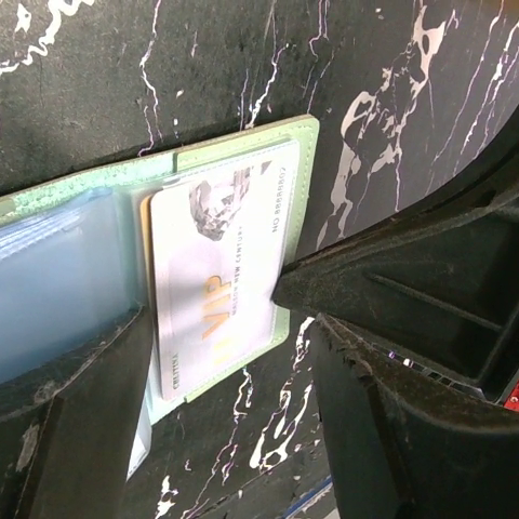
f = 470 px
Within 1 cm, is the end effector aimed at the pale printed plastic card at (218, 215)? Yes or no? no
